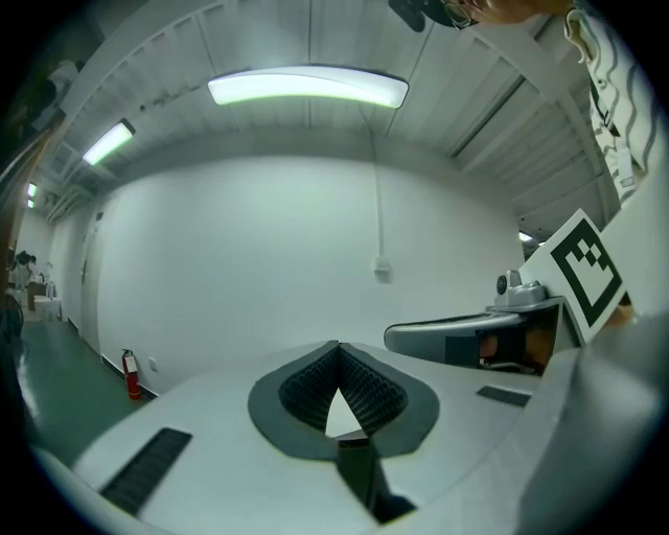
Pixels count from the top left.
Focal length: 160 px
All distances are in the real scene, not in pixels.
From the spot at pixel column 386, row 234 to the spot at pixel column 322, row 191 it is 53.8 cm.
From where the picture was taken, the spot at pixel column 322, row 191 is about 105.0 cm away.
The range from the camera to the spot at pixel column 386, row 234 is 104.4 cm.
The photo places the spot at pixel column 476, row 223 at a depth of 118.6 cm.
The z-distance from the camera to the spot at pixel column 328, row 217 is 101.9 cm.
